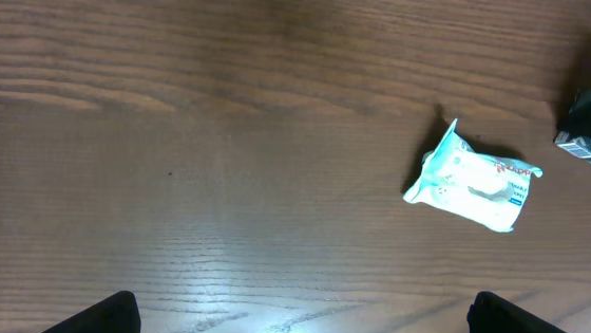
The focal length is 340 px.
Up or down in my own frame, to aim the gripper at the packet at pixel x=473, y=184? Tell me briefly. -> Go down.
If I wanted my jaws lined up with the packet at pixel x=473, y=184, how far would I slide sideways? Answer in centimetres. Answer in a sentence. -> The horizontal offset in the image from the tool tip to the packet at pixel x=473, y=184 is 15.5 cm to the right.
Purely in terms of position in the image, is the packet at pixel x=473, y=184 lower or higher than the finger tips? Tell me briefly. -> In the image, the packet at pixel x=473, y=184 appears higher than the finger tips.
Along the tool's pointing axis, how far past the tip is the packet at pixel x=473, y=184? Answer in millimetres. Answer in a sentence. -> The forward distance from the fingertips along the tool axis to the packet at pixel x=473, y=184 is 208 mm.
